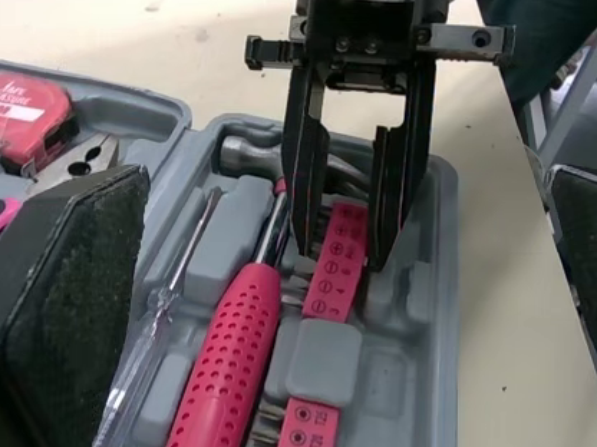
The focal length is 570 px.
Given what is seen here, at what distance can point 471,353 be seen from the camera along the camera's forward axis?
0.688 ft

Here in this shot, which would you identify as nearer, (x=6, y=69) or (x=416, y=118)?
(x=416, y=118)

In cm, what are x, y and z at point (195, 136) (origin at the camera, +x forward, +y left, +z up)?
(25.2, 4.6, 3.9)

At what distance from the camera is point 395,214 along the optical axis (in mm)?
201

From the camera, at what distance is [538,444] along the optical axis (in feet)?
0.61

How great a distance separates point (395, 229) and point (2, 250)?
0.15 metres

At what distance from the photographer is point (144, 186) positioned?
0.10m

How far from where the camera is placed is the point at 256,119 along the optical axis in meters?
0.26

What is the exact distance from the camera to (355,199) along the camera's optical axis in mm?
235

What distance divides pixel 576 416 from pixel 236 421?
0.402 feet

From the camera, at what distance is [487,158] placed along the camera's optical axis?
1.021 ft

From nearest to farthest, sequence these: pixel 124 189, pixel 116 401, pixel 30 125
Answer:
pixel 124 189, pixel 116 401, pixel 30 125

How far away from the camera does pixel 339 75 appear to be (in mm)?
200

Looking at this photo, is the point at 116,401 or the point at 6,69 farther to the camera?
the point at 6,69

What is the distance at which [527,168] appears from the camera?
1.009ft

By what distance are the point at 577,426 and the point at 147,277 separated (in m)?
0.16

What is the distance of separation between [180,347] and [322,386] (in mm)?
50

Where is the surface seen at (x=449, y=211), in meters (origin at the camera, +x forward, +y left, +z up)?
(0.235, -0.064, 0.005)

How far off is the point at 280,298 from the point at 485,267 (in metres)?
0.10

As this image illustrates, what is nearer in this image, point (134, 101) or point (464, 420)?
point (464, 420)

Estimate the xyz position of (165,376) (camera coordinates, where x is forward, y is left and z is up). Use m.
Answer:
(0.177, 0.042, -0.048)

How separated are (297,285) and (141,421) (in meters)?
0.07

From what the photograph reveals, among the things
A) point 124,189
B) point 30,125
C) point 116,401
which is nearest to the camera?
point 124,189
